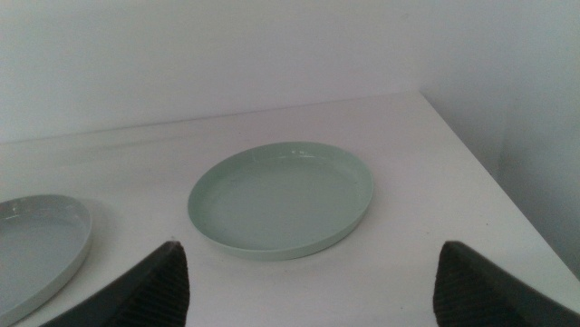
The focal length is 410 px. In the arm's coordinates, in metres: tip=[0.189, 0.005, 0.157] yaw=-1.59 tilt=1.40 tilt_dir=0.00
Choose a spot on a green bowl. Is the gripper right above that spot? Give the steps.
Green bowl: at (282, 200)
Where the gripper would land: below the image
Error right in the image ≈ -0.031 m
Error up in the image ≈ 0.261 m
Image right, in the arm's axes = (cos(yaw), sin(yaw)) = (cos(-1.59), sin(-1.59)) = (-0.019, -1.000)
Image up, in the arm's axes = (-sin(yaw), cos(yaw)) = (1.000, -0.019)
Move = error right × image right + error up × image up = -0.031 × (-0.019, -1.000) + 0.261 × (1.000, -0.019) = (0.262, 0.026) m
Target = tip + move = (0.189, 0.005) + (0.262, 0.026) = (0.451, 0.031) m
Distance to move = √(0.262² + 0.026²) = 0.263 m
Lined up (within 0.02 m)? 0.263 ≥ 0.02, so no
